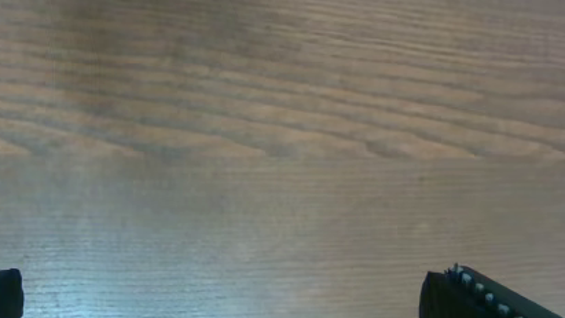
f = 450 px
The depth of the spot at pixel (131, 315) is 28.8 cm.
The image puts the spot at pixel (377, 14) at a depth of 36.1 cm.
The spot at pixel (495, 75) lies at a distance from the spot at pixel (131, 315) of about 34.5 cm.
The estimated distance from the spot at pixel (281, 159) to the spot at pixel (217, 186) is 5.1 cm.
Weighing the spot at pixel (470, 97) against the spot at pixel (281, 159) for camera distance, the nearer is the spot at pixel (281, 159).
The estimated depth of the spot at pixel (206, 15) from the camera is 31.3 cm.
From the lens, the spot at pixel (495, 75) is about 39.8 cm away.
